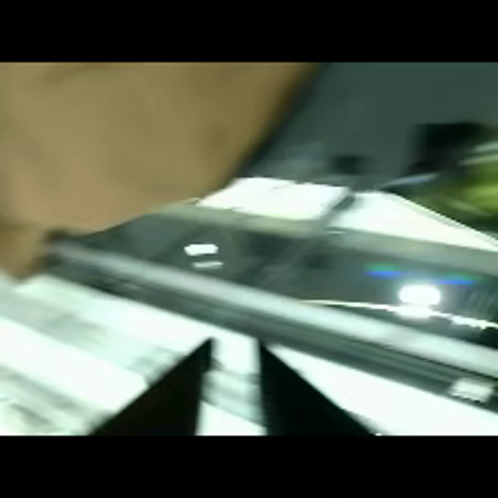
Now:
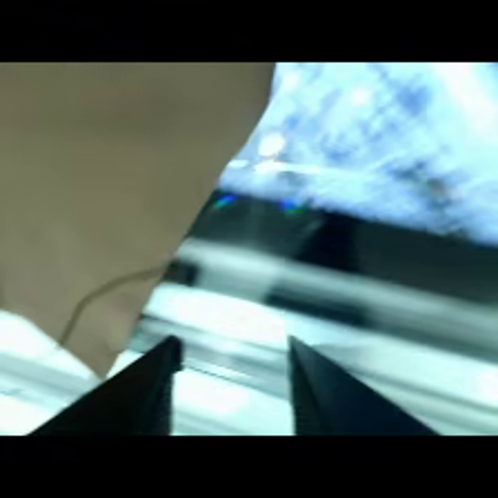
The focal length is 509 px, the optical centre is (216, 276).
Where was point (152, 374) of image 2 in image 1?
on the gripper
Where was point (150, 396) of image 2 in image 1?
on the gripper
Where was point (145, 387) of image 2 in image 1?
on the gripper
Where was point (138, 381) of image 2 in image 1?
on the gripper
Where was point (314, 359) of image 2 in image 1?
on the gripper
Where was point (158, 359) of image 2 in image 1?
on the gripper
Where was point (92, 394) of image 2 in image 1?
on the gripper
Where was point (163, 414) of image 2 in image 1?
on the gripper
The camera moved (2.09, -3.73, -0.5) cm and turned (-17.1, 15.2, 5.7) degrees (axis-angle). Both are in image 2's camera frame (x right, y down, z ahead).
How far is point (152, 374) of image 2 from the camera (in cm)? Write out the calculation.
In image 1: it moves with the camera, so can't triangulate
Estimated depth ~ 13.3 cm
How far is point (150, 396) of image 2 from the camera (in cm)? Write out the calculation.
In image 1: it moves with the camera, so can't triangulate
Estimated depth ~ 12.7 cm
